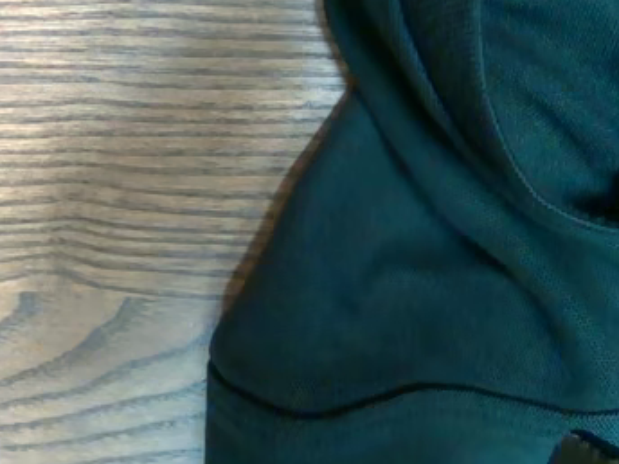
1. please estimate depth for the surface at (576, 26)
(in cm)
13.7 cm.
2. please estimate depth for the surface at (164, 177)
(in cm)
15.1 cm.
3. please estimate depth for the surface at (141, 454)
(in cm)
17.2 cm.
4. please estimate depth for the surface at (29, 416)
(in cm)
17.0 cm.
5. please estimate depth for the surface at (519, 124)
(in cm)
14.4 cm.
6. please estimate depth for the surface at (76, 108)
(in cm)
14.7 cm.
